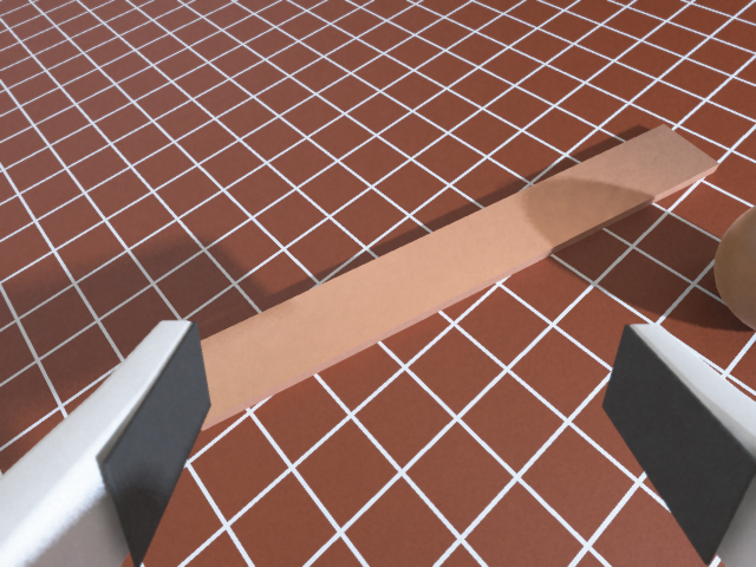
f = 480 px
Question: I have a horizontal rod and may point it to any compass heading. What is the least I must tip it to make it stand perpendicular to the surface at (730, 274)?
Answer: About 0°

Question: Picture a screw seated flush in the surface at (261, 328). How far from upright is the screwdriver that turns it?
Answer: About 0°

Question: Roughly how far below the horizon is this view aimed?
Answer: About 56°

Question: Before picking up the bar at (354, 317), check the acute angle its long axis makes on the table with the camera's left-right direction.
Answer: About 27°

